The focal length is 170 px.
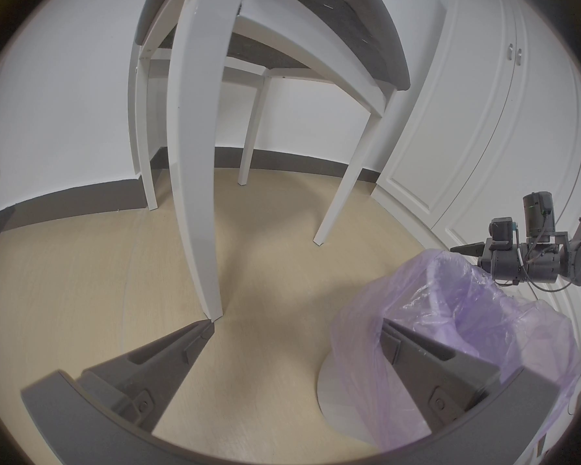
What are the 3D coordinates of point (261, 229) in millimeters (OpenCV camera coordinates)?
(-80, -7, 461)

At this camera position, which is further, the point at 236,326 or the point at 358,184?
the point at 358,184

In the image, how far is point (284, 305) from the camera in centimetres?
31.4

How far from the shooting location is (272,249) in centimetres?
41.9

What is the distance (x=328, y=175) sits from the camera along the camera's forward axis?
0.985m

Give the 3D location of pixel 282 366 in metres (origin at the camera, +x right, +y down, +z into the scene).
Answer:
(-0.013, 0.216, 0.226)

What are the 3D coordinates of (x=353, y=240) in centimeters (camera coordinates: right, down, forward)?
(21.1, 2.6, 54.7)

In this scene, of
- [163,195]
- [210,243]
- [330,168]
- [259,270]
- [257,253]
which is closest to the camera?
[210,243]

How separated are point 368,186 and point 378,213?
0.372 meters

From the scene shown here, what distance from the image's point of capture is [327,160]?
90.7cm

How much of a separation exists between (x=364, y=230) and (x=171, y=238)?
2.072 feet

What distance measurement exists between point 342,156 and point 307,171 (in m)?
0.246

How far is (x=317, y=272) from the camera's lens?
401mm

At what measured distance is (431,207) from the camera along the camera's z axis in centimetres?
62.7

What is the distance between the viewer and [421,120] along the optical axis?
59.0cm

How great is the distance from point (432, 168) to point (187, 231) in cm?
91.6

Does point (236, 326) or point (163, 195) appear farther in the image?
point (163, 195)

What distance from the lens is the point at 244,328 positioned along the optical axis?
0.258 metres

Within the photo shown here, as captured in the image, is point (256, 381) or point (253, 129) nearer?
point (256, 381)

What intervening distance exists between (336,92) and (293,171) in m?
0.453

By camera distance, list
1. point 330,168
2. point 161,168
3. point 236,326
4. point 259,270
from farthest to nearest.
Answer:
point 330,168 → point 161,168 → point 259,270 → point 236,326

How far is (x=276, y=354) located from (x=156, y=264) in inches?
11.54

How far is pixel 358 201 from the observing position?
81.8 centimetres
